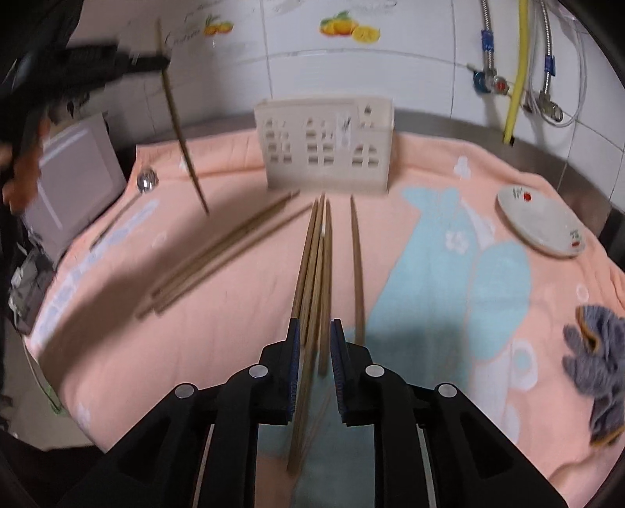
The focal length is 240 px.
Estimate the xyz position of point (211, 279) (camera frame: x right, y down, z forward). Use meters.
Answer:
(-0.106, 0.015, 0.241)

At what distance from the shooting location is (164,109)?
39.5 centimetres

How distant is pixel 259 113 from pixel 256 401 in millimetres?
336

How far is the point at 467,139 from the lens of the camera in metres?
0.315

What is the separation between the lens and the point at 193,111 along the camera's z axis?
39.9cm

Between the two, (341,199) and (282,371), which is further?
(341,199)

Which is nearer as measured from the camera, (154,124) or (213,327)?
(213,327)

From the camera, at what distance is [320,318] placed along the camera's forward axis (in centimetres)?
20.2

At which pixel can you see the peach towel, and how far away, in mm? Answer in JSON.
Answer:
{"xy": [234, 352], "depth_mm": 183}

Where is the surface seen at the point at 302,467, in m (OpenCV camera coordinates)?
(-0.006, 0.133, 0.118)

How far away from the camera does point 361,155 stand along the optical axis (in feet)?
0.966

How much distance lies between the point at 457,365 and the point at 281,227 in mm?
243

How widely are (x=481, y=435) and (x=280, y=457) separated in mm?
135

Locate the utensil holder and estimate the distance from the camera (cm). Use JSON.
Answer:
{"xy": [324, 149], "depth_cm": 29.7}

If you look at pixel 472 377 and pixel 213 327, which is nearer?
pixel 472 377

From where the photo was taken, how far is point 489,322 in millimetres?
175

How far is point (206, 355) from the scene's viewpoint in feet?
0.594

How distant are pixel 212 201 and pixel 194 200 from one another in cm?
4.5

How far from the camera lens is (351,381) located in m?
0.071
